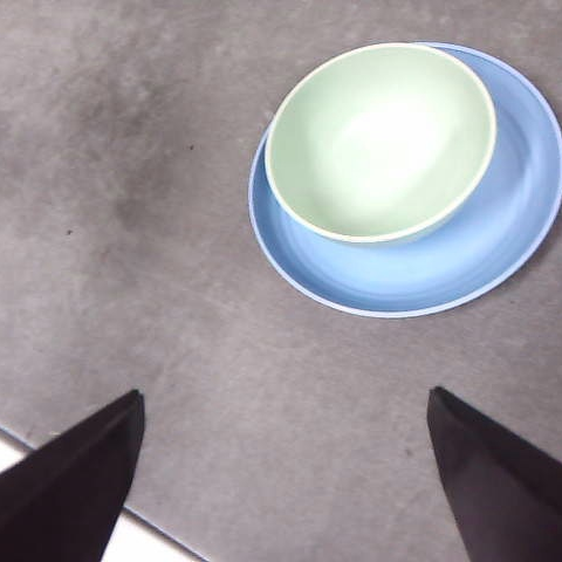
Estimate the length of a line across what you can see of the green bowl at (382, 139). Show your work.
Physical size ≈ 13.9 cm
Opposite edges: (267, 142), (494, 142)
Size in the image = 494 − 267 = 227 px
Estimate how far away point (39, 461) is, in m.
0.089
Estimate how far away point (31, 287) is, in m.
0.430
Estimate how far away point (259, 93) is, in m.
0.432
